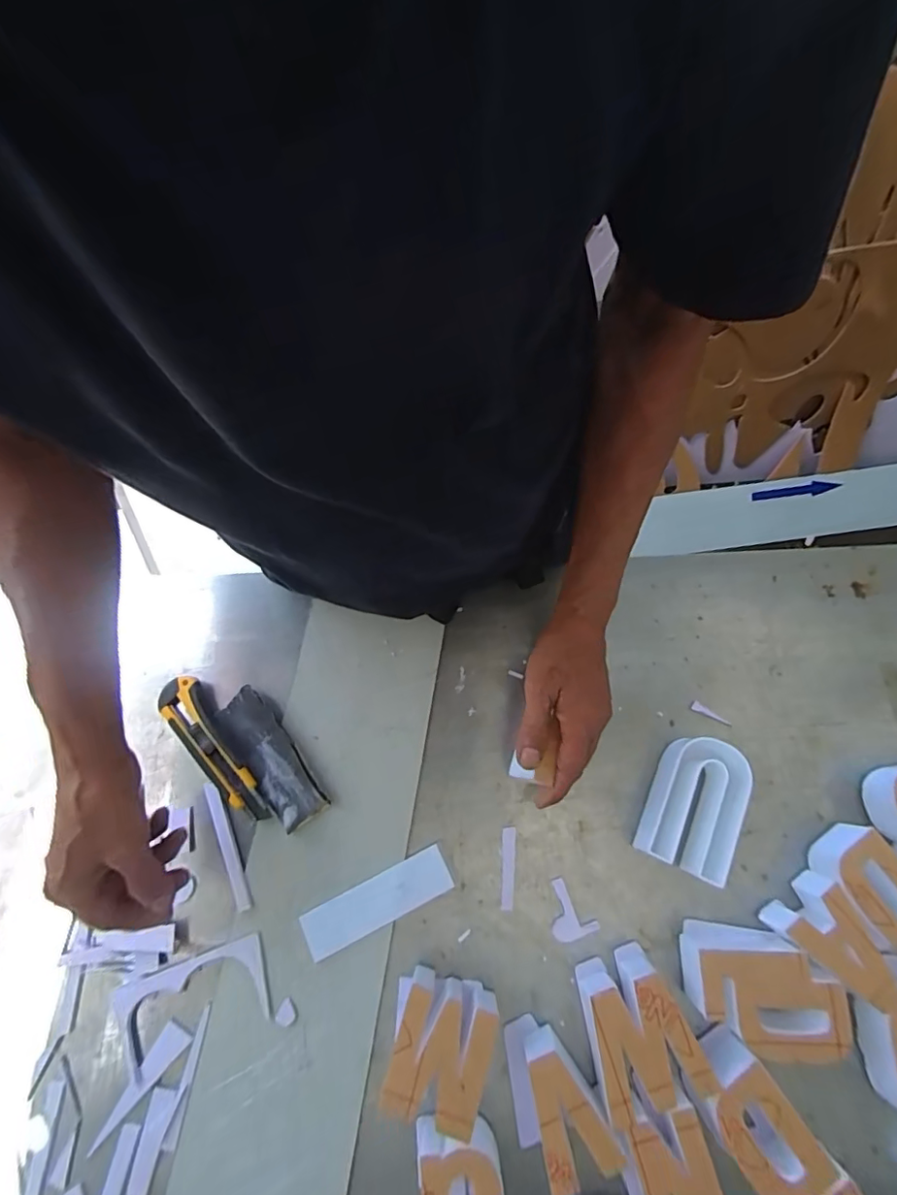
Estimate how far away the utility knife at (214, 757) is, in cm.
50.7
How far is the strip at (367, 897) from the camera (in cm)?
47.2
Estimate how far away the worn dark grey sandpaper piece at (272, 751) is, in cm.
50.7
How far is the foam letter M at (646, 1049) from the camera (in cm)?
42.2
